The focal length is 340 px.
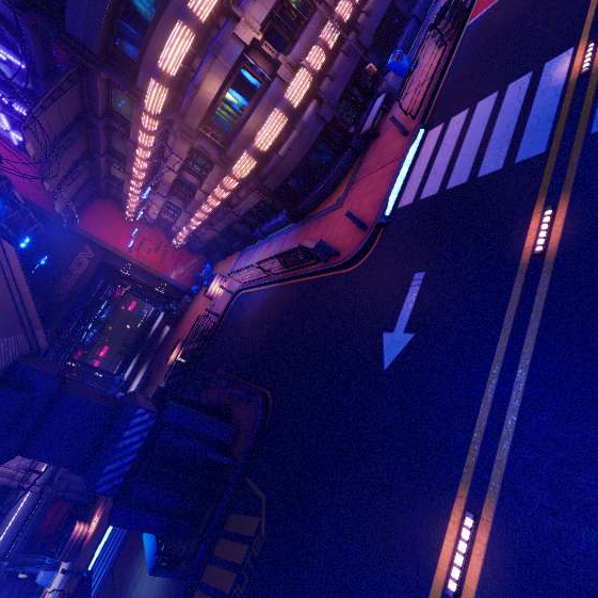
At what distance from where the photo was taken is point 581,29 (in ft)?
30.1

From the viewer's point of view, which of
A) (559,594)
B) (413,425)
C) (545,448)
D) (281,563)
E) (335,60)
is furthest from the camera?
(335,60)

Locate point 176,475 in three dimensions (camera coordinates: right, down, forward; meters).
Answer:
(-4.16, 6.05, 11.73)

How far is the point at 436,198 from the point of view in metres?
10.6

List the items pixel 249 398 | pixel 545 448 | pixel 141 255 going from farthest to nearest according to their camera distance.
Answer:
pixel 141 255, pixel 249 398, pixel 545 448

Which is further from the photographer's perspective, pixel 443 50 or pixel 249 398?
pixel 443 50

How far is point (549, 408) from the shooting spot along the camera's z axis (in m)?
5.28

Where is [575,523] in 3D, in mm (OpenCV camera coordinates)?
(3668, 2984, 4376)

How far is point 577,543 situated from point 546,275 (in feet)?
14.4

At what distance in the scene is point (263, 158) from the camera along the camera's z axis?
1710 centimetres

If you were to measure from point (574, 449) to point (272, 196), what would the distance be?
17484 millimetres

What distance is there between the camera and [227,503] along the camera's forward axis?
37.1 feet

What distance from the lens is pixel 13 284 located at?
45.2 feet

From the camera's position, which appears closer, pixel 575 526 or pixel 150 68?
pixel 575 526

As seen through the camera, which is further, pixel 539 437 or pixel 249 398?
pixel 249 398

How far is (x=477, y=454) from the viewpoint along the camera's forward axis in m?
5.81

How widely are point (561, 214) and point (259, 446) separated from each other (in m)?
10.7

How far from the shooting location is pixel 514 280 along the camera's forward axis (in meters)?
6.94

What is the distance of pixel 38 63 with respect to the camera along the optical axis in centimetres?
1768

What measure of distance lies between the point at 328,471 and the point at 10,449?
956 cm

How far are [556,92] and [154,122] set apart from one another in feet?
53.7

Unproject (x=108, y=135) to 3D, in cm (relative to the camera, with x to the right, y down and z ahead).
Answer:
(-1225, -1050, 2251)

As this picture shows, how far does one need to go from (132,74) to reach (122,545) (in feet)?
73.1
